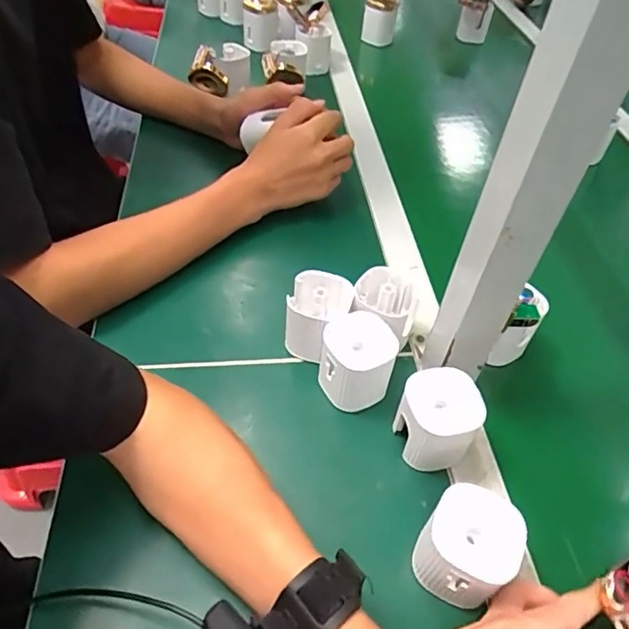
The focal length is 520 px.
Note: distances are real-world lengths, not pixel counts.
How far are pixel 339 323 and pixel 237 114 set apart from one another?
0.356m

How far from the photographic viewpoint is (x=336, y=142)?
597mm

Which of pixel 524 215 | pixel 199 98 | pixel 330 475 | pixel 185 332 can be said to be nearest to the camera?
pixel 524 215

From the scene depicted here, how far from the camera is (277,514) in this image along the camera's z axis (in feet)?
1.061

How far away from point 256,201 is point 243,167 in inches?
1.59

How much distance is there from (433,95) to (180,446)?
106.3 cm

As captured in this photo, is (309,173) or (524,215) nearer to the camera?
(524,215)

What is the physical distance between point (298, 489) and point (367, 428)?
0.075 metres

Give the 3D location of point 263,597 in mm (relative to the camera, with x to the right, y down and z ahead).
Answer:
(-30, 165, 304)

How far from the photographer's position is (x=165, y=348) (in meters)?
0.546

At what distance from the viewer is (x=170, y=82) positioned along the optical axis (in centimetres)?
72.9

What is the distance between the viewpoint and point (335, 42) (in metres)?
1.003

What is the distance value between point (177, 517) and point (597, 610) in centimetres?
25.7

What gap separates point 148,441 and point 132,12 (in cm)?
200.1

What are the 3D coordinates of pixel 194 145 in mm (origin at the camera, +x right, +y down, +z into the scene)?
(-170, -239, 735)

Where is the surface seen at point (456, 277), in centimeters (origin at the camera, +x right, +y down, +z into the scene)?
(12.8, -3.3, 47.0)

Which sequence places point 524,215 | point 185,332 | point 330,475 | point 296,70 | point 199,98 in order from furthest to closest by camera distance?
point 296,70 > point 199,98 > point 185,332 > point 330,475 > point 524,215

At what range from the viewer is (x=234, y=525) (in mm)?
316

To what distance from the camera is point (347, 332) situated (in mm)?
427

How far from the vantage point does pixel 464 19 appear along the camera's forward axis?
1.118 meters

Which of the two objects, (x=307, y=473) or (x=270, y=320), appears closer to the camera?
(x=307, y=473)

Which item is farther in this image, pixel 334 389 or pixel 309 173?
pixel 309 173

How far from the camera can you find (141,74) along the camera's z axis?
744 millimetres
